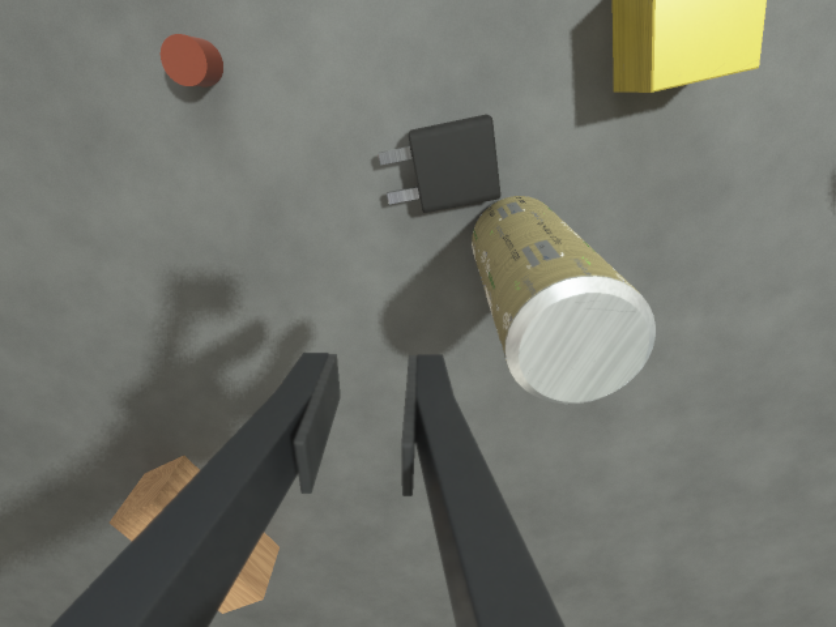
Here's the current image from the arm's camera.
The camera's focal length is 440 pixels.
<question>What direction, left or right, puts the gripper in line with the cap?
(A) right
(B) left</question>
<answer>B</answer>
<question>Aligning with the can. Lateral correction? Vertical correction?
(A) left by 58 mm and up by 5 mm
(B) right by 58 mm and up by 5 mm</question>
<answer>B</answer>
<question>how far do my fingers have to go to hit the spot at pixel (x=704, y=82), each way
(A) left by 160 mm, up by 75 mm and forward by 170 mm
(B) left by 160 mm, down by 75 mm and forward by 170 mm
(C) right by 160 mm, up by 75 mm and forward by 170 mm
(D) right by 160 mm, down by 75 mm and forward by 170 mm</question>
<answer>C</answer>
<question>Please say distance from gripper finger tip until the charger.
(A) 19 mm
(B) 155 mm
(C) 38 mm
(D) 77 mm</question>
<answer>B</answer>
